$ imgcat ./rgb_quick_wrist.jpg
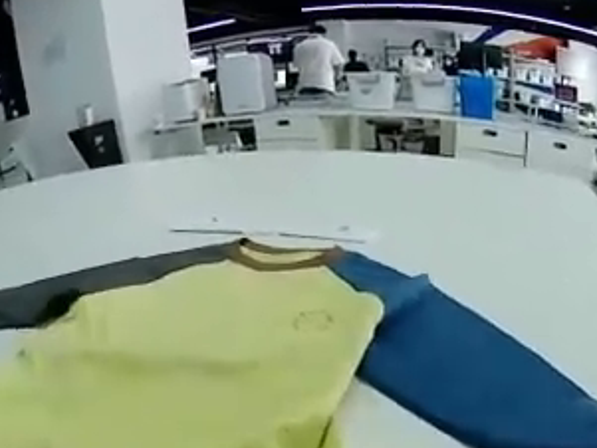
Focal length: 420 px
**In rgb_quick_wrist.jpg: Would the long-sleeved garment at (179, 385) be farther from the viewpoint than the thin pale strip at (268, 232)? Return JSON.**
{"result": false}

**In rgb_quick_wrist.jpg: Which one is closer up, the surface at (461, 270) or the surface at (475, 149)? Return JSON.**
{"result": "surface at (461, 270)"}

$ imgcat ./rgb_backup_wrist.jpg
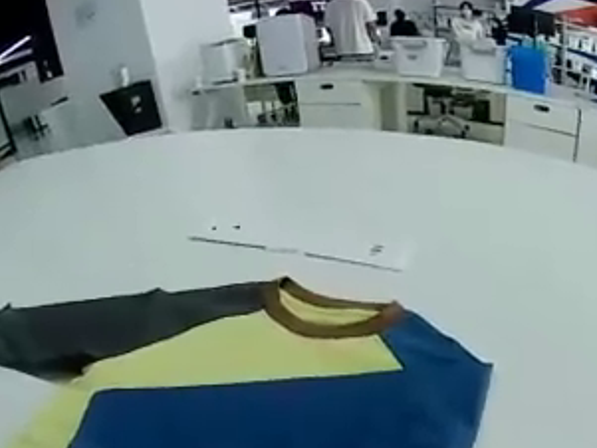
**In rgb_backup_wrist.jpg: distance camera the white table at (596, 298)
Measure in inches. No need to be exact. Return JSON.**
{"result_in": 15}

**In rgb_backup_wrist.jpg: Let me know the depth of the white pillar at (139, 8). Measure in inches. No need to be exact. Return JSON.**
{"result_in": 97}

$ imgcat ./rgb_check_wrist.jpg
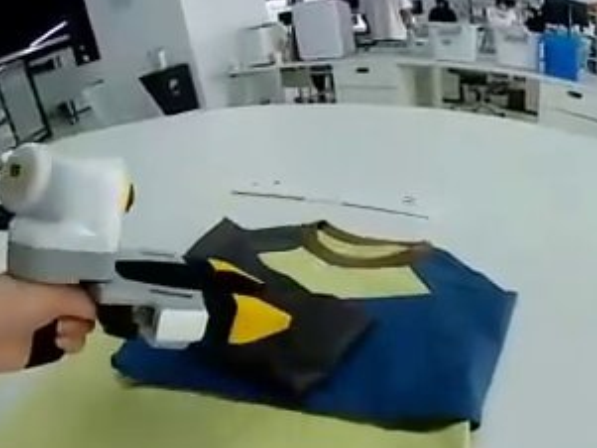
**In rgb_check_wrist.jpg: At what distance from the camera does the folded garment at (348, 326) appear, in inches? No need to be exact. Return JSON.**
{"result_in": 13}

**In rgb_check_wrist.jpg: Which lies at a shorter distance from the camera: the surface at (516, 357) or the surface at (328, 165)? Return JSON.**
{"result": "surface at (516, 357)"}

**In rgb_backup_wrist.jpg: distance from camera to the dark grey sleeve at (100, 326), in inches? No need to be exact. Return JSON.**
{"result_in": 16}

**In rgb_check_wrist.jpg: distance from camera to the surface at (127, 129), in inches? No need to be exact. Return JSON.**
{"result_in": 57}

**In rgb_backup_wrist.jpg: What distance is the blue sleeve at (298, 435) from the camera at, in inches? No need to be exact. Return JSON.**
{"result_in": 10}

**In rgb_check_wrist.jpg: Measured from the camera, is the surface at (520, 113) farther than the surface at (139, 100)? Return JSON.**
{"result": true}

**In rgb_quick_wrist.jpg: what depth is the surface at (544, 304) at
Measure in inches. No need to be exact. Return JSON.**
{"result_in": 14}

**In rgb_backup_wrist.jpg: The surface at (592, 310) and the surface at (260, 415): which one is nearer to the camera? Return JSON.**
{"result": "surface at (260, 415)"}

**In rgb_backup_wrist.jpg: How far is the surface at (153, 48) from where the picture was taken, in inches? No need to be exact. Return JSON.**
{"result_in": 102}

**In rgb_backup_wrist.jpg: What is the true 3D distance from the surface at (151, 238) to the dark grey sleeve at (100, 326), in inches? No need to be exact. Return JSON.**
{"result_in": 8}

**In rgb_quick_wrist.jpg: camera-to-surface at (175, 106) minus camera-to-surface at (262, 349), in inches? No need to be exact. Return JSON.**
{"result_in": 93}

